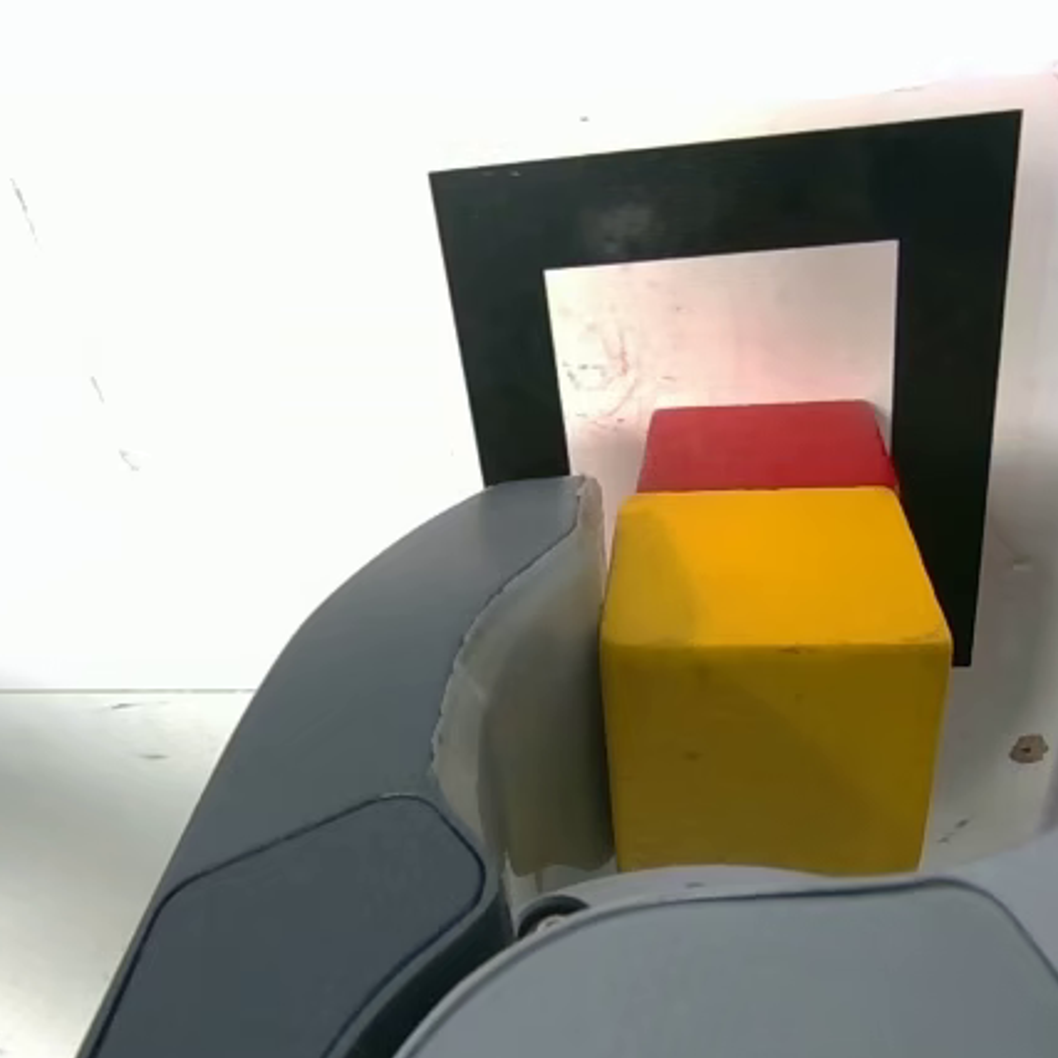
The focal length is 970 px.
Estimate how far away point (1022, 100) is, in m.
0.15
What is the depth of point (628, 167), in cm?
16.2
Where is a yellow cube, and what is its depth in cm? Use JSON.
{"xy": [776, 680], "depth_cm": 11.4}
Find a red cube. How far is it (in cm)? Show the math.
Pixel: (764, 444)
Edge pixels: (644, 448), (885, 445)
Size in pixels = √((885 - 644)² + (448 - 445)²) = 241 px
Physical size ≈ 4.1 cm
Depth = focal length × physical size / size in pixels = 970 × 4.1 / 241 = 16.5 cm
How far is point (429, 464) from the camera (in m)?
0.20
